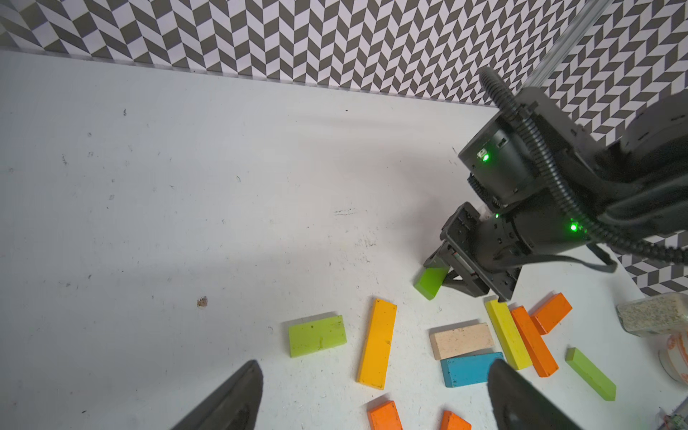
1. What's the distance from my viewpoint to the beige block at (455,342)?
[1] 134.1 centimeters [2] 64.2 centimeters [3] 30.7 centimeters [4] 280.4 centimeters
3
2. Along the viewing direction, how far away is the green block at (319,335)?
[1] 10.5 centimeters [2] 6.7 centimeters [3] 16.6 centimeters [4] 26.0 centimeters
4
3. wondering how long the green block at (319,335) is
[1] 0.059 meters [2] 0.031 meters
1
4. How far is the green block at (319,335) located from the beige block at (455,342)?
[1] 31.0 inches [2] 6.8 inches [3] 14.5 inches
2
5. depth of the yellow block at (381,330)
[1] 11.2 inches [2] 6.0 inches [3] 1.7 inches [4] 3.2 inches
1
